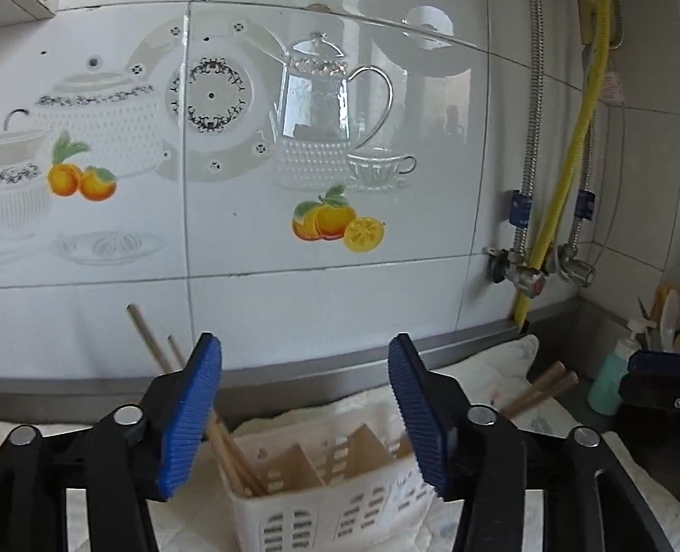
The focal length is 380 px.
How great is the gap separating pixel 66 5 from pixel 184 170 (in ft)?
0.64

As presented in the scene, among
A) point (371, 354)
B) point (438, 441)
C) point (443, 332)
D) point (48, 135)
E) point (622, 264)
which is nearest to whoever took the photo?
point (438, 441)

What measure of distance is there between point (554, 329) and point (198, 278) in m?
0.57

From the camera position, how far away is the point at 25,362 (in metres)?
0.29

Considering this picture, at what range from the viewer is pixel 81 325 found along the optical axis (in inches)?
11.95

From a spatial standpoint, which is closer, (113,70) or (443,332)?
(113,70)

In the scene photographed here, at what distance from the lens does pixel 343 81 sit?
32.1 cm

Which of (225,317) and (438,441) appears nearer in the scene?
(438,441)

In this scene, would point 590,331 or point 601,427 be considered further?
point 590,331

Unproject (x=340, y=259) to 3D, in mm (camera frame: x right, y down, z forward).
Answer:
(1, -17, 389)

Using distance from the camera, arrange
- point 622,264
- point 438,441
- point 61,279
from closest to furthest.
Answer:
point 438,441 < point 61,279 < point 622,264

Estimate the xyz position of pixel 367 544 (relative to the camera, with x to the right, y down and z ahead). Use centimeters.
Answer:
(3.3, 26.2, 30.0)

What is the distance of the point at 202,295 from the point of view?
13.55 inches

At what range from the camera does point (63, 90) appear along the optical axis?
0.733 feet

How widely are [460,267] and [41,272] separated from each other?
1.540ft

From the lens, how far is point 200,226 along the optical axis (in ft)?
1.05

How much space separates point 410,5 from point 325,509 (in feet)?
1.52

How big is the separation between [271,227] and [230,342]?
0.13 m

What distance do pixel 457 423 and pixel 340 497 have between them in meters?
0.21

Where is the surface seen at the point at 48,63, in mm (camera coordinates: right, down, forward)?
(-242, -175, 207)

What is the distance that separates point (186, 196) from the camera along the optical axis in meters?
0.30

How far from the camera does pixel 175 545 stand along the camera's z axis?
270 millimetres

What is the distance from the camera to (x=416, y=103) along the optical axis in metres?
0.36
